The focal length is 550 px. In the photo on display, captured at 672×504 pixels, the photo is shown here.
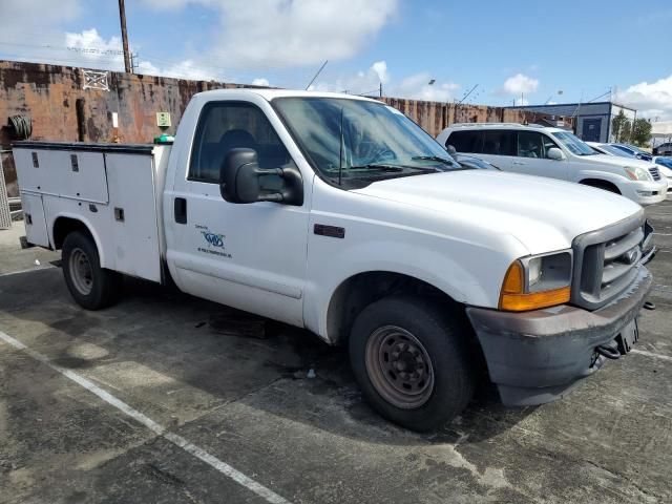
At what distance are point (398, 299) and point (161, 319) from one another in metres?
2.99

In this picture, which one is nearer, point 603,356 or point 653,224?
point 603,356

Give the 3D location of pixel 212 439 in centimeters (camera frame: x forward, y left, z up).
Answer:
(320, 71, -108)

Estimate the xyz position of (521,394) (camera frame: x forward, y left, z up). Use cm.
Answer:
(281, -94, -72)

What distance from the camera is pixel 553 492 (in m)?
2.71

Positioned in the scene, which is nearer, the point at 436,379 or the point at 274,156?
the point at 436,379

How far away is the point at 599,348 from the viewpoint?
9.36 feet

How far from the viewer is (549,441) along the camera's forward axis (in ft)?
10.4

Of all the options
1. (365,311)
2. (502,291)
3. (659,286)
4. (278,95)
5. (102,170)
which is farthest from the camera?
(659,286)

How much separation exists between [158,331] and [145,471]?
2220 millimetres

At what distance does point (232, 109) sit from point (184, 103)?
1084 centimetres

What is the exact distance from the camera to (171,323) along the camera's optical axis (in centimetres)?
520

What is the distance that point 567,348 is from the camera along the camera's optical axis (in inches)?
106

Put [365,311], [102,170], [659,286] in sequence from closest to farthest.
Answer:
[365,311]
[102,170]
[659,286]

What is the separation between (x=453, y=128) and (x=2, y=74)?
941cm

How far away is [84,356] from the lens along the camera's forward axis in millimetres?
4438

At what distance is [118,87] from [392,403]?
11.9 meters

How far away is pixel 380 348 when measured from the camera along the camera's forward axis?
3.31 meters

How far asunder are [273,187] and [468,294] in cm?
149

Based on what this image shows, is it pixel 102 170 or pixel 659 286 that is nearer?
pixel 102 170

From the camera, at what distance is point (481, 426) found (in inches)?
131

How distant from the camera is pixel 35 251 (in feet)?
28.3

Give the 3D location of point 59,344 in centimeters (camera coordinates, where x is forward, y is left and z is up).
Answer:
(468, 234, -79)
